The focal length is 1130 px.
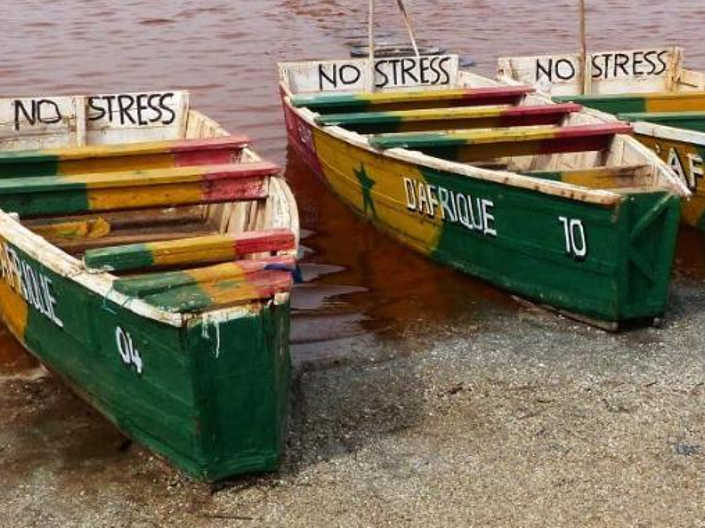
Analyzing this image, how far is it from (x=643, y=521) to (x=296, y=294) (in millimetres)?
4690

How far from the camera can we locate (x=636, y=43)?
2310 cm

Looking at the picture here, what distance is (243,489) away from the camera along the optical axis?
21.0 feet

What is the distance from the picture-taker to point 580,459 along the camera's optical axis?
6.56 m

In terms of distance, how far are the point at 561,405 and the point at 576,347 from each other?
1002 millimetres

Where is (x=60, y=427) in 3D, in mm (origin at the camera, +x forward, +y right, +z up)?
(7331, -1851, -1030)

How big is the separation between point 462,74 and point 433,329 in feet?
18.1

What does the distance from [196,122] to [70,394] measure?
14.0ft

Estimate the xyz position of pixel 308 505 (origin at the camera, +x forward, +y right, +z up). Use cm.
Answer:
(622, -23, -130)

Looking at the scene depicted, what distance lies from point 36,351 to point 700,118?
20.5ft

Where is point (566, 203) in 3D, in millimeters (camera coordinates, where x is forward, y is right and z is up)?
(8075, 1552, 444)

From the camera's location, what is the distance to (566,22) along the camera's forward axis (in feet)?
87.2

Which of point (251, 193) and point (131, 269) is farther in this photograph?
point (251, 193)

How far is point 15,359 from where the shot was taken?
340 inches

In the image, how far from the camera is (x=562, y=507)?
239 inches

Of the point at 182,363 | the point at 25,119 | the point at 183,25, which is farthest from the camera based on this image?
the point at 183,25

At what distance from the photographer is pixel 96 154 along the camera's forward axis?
364 inches

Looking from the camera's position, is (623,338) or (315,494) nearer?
(315,494)

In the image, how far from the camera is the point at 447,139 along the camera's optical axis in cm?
967

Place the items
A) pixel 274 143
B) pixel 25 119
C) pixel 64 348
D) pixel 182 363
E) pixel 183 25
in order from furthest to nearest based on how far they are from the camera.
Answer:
1. pixel 183 25
2. pixel 274 143
3. pixel 25 119
4. pixel 64 348
5. pixel 182 363

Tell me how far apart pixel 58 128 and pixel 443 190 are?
4.47 m

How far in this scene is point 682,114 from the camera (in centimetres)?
1037

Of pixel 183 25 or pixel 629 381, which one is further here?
pixel 183 25
